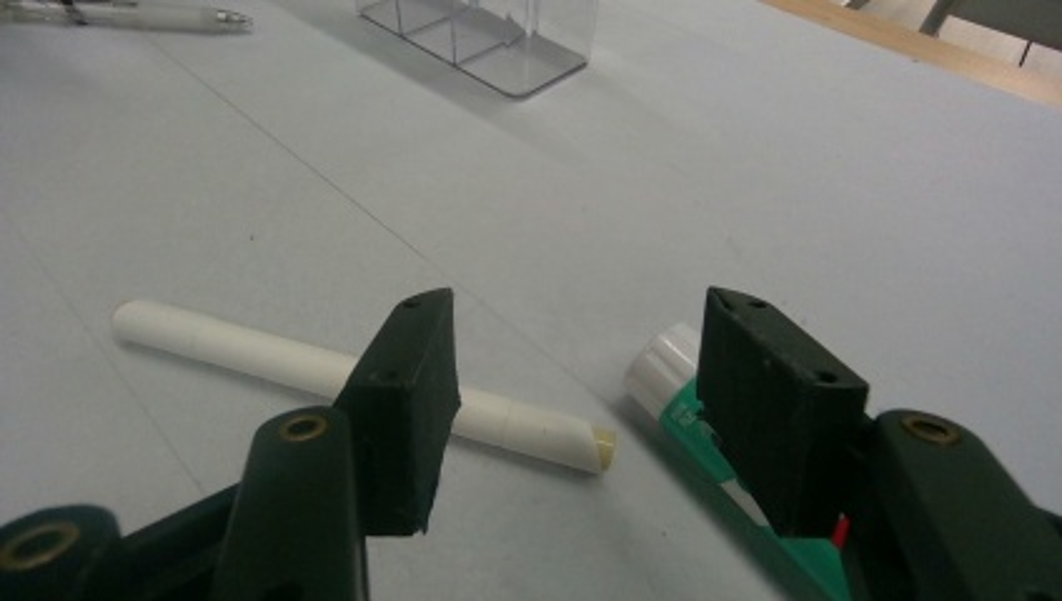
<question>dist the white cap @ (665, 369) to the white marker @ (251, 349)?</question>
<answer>about 11.3cm</answer>
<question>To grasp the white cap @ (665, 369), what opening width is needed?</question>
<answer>about 1.4cm</answer>
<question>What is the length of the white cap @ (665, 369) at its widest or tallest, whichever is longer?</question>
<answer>about 2.4cm</answer>
